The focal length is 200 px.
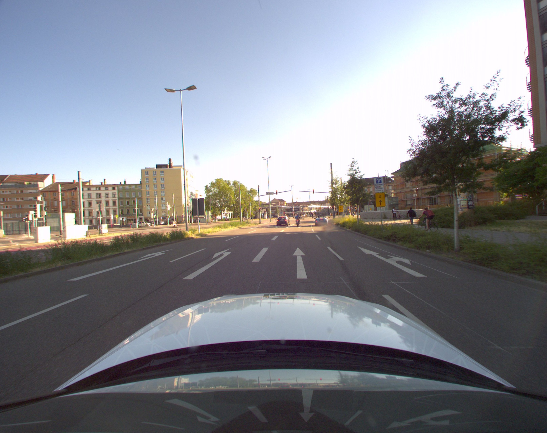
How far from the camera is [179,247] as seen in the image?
1106 cm

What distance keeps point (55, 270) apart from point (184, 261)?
368 centimetres

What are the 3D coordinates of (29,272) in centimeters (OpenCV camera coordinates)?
(-742, 169, 612)

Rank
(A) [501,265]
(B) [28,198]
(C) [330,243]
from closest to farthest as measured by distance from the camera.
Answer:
1. (A) [501,265]
2. (C) [330,243]
3. (B) [28,198]

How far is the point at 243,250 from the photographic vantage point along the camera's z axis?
9359mm

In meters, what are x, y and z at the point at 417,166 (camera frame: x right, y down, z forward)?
(5.10, -1.76, 7.44)

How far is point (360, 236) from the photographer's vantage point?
13.7m

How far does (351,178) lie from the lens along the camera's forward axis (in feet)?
60.4

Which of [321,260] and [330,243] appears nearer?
[321,260]

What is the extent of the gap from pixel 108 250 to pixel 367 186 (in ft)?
58.7

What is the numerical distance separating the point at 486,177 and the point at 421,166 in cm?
4244

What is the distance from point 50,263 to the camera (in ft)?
22.0

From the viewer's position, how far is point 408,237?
9064 millimetres

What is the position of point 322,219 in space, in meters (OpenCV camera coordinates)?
(5.90, 0.54, 26.69)

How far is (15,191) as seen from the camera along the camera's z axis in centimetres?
7741

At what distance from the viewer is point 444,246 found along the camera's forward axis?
757cm

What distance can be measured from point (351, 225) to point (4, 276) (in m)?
20.0

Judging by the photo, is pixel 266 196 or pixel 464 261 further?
pixel 266 196

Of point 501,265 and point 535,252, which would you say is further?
point 501,265

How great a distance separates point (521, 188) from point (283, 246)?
27.2 metres

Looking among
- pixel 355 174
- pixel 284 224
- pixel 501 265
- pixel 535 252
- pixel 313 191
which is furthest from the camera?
pixel 313 191

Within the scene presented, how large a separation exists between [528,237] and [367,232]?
877 centimetres

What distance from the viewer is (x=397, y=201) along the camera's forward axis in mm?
45196
